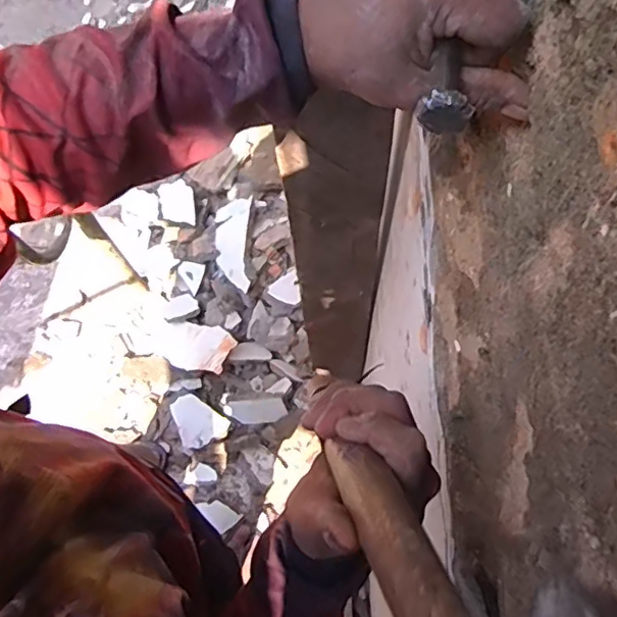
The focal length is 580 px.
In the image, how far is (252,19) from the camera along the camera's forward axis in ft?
0.963

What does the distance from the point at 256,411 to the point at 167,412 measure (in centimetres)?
21.9

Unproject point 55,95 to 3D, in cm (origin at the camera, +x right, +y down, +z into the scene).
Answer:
(-13.2, -11.1, 30.3)

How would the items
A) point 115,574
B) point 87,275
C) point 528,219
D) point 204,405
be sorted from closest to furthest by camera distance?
point 528,219, point 115,574, point 204,405, point 87,275

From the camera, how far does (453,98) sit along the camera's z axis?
25.4 cm

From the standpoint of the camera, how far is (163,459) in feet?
4.517

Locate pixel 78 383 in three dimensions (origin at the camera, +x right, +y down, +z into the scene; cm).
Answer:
(-58.0, 19.0, 145.9)

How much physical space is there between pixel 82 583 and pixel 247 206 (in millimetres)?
1265

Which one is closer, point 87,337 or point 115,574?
point 115,574

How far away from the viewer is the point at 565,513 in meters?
0.251

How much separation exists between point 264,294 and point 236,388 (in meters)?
0.240

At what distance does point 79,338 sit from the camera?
150.6 centimetres

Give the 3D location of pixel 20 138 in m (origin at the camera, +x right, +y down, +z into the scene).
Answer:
(-0.150, -0.089, 0.303)

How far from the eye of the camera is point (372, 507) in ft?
0.831

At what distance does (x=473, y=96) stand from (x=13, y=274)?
153.5cm

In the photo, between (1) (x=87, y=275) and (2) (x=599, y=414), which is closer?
(2) (x=599, y=414)

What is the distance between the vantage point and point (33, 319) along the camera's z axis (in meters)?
1.520

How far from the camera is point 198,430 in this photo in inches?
53.88

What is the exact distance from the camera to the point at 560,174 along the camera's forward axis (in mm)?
251

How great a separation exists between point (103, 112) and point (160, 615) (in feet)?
0.889

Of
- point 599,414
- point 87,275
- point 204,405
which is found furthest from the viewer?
point 87,275

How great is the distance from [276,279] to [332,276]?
2.047ft

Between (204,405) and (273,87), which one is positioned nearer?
(273,87)
